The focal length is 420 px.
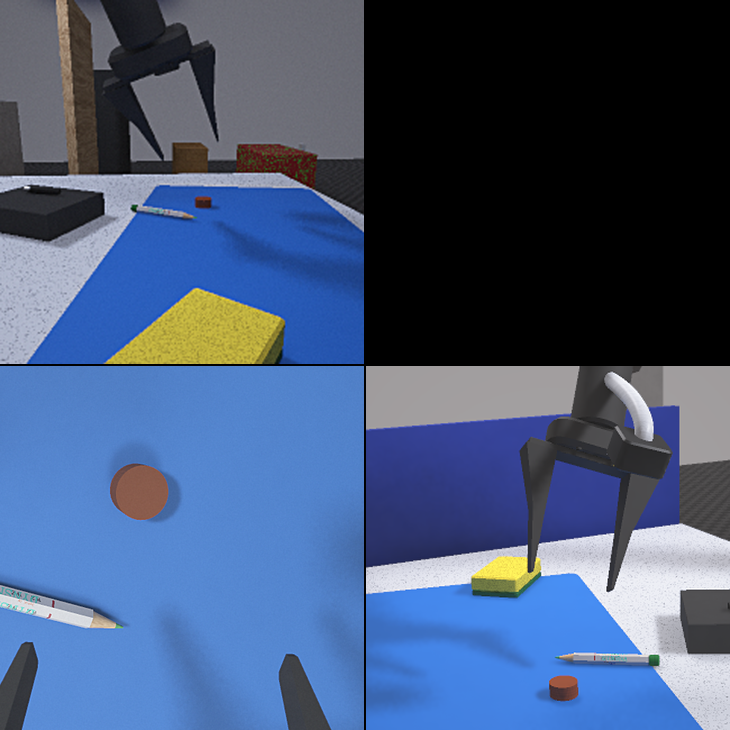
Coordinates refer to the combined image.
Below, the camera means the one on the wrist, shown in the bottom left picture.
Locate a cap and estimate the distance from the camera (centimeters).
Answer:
(139,491), 18.2 centimeters

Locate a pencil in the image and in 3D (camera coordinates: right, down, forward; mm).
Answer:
[6, 597], at (-75, 21, 175)

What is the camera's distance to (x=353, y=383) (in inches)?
8.79

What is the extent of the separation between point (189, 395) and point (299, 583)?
0.392 ft

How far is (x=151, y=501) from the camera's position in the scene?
0.19 meters

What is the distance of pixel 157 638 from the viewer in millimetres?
219

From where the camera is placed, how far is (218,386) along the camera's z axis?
19.7 cm

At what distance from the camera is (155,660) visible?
0.22m

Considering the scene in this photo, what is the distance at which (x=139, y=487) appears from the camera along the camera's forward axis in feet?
0.60

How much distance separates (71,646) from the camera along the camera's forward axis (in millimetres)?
202

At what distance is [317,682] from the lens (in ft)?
0.89

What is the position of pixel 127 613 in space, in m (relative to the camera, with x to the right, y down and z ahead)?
(-0.027, 0.033, 0.209)

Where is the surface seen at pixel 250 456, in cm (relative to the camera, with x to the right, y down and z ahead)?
(3.3, -4.5, 21.2)
